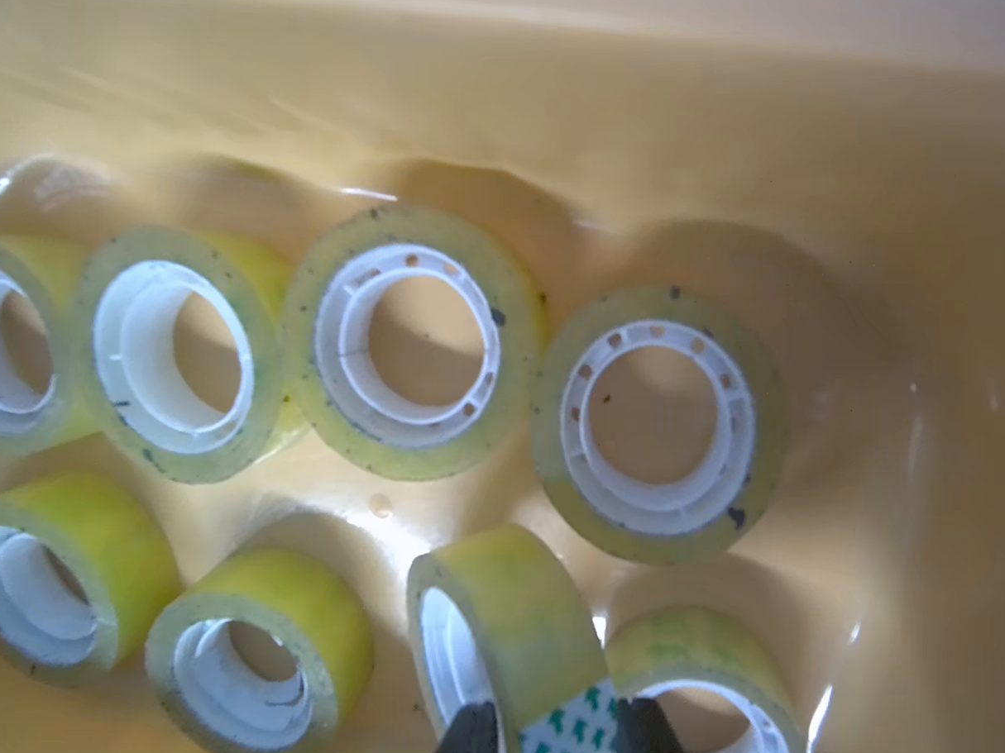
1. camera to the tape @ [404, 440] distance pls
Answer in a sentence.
The depth at the tape @ [404, 440] is 0.107 m.
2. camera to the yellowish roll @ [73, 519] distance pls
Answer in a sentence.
The depth at the yellowish roll @ [73, 519] is 0.127 m.
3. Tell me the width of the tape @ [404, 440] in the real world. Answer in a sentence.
Measured across, the tape @ [404, 440] comes to 0.047 m.
